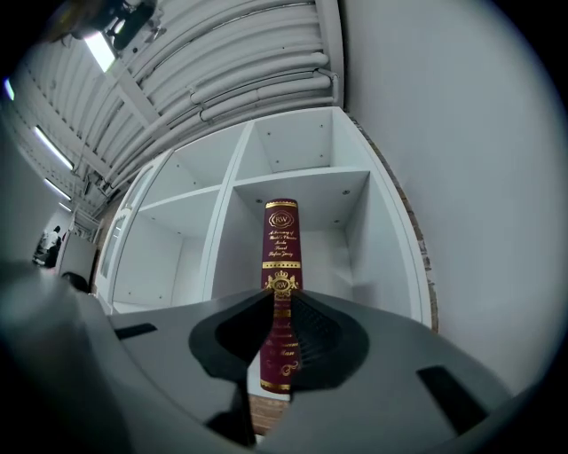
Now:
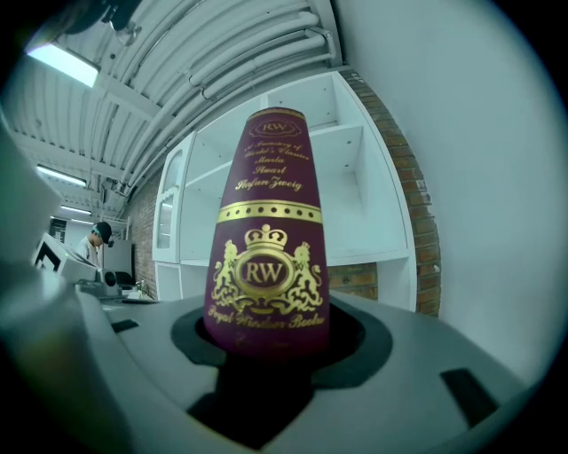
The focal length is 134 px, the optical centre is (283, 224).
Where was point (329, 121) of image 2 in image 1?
[321, 165]
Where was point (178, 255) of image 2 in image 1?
[112, 294]
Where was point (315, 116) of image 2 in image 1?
[305, 159]
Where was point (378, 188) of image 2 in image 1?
[385, 268]
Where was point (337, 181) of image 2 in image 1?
[323, 238]
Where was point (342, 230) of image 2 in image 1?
hidden
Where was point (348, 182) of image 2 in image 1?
[336, 241]
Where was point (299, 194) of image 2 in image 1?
moved
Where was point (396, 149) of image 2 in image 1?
hidden
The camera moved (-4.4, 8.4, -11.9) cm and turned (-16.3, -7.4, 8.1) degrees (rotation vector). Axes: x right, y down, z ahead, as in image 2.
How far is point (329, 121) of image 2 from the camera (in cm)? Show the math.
Same point in image 1: (321, 165)
Lens distortion: too large to triangulate
Estimated depth: about 54.1 cm
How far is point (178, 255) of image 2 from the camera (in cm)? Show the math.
Same point in image 1: (112, 294)
Lens distortion: too large to triangulate
Estimated depth: about 43.8 cm
